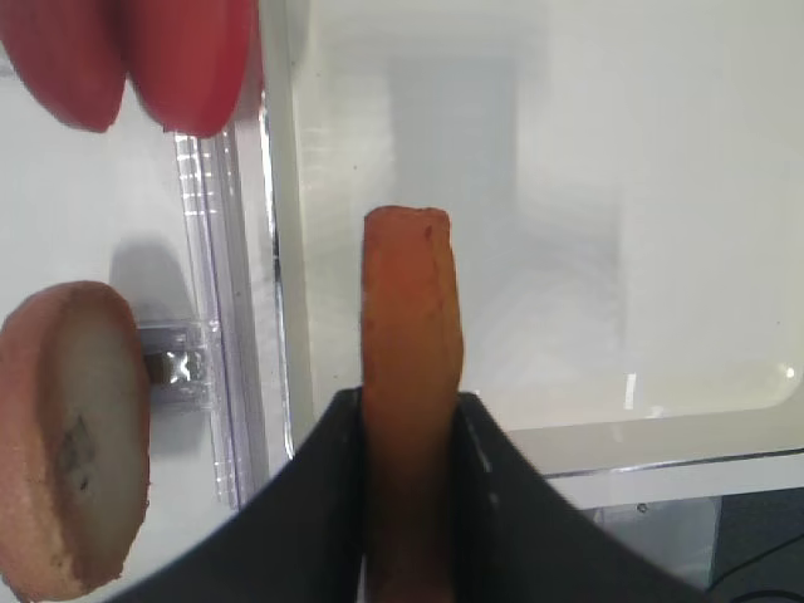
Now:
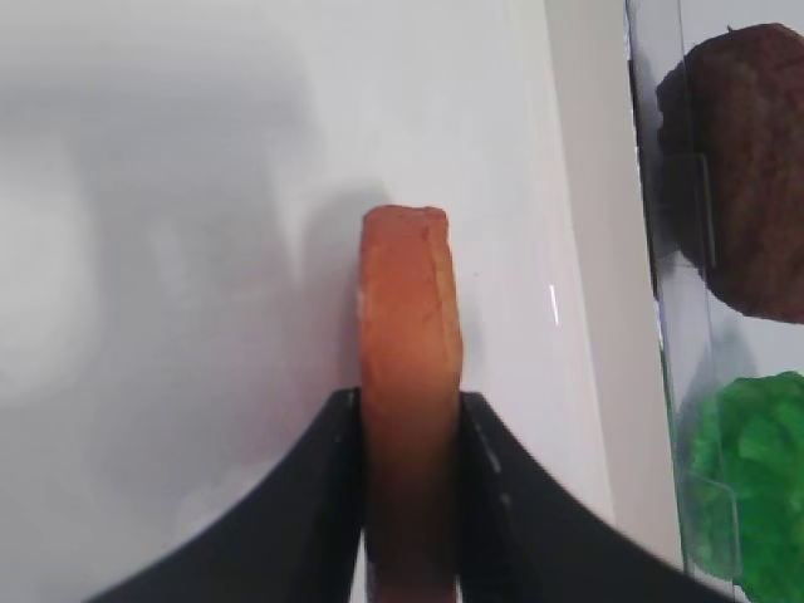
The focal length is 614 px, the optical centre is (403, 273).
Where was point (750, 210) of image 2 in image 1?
out of view
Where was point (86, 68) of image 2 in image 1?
out of view
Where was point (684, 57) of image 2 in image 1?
out of view
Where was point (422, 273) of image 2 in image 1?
moved
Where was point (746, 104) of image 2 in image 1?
out of view
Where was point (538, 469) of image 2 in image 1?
on the gripper
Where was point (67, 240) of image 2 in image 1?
out of view
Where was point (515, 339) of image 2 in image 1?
[766, 120]
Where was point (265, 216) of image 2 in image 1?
out of view
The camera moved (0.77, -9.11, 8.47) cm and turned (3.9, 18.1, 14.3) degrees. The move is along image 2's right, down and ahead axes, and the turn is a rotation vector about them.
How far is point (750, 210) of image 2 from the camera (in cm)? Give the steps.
In image 1: out of view, so can't triangulate
Depth ≈ 18.7 cm
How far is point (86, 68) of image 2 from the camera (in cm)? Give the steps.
In image 1: out of view, so can't triangulate
Depth ≈ 14.2 cm
